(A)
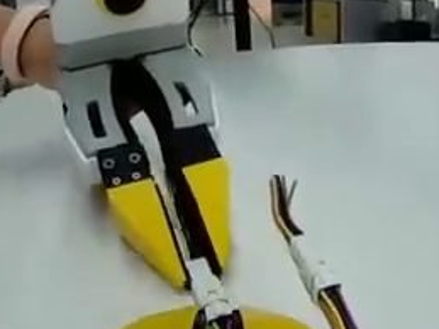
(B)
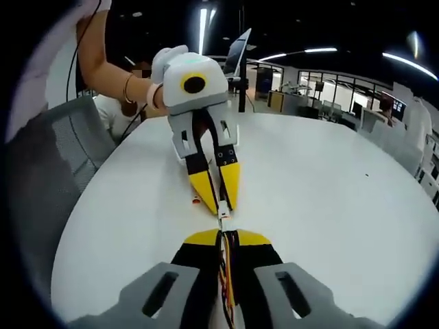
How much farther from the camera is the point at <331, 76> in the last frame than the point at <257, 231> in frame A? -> 140.7 in
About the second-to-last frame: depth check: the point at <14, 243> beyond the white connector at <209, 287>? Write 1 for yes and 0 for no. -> 1
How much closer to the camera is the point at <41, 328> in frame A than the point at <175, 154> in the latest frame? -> 5.7 in
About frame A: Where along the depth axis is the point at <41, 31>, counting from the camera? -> ~8.2 in
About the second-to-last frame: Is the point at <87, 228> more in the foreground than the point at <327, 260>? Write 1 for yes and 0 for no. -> 0
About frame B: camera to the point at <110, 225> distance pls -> ~4.8 in
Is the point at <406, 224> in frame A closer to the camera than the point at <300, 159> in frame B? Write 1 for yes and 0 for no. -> 1
